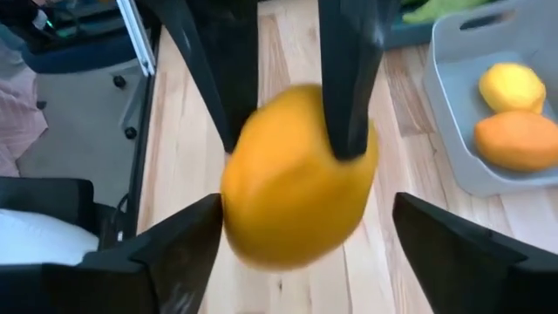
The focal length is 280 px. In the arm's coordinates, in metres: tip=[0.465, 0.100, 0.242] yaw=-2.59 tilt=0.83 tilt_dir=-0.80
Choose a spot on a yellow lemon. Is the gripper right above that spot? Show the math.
Yellow lemon: at (295, 192)
Where the gripper would land: (309, 207)
Offset right in the image ≈ -0.002 m
Offset up in the image ≈ -0.003 m
Image right, in the arm's axes = (cos(yaw), sin(yaw)) = (cos(-2.59), sin(-2.59)) = (-0.852, -0.524)
Image up, in the arm's axes = (-sin(yaw), cos(yaw)) = (0.524, -0.852)
Move = offset right × image right + offset up × image up = -0.002 × (-0.852, -0.524) + (-0.003) × (0.524, -0.852) = (0.000, 0.004) m
Goal = tip + move = (0.465, 0.100) + (0.000, 0.004) = (0.465, 0.104) m
Distance to move = √(0.000² + 0.004²) = 0.004 m
Lined up (within 0.02 m)? 0.004 < 0.02, so yes
